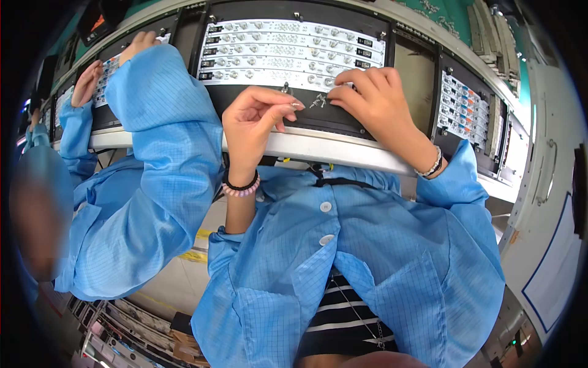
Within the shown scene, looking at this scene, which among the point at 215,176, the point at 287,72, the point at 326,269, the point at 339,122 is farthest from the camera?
the point at 215,176

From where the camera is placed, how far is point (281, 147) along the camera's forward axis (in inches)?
10.79

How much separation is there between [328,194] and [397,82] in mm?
219

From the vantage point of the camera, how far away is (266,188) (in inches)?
20.31

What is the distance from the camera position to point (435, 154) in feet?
0.744

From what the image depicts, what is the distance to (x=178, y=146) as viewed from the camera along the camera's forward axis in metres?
0.201

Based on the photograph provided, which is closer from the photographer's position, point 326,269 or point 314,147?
point 326,269

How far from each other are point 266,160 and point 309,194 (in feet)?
0.655

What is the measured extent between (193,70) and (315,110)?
0.693ft

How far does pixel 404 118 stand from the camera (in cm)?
19.4

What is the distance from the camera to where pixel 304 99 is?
0.254 metres

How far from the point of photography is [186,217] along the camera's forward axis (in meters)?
0.223

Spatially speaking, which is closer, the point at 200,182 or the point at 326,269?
the point at 326,269

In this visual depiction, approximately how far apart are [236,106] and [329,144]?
0.494ft

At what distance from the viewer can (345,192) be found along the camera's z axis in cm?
33.3

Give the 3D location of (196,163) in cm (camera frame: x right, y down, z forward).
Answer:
(-15.0, -4.0, 23.8)

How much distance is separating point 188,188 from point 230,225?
123mm

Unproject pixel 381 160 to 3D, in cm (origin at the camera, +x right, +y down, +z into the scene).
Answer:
(13.0, -5.0, 28.4)

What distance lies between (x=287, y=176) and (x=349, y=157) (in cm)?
20.4

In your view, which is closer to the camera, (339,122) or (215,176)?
(339,122)

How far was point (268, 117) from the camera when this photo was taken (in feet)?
0.636

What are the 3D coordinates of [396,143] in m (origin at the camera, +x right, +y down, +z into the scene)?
(0.121, -0.060, 0.212)

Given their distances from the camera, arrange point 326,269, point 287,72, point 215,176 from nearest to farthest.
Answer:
1. point 326,269
2. point 287,72
3. point 215,176
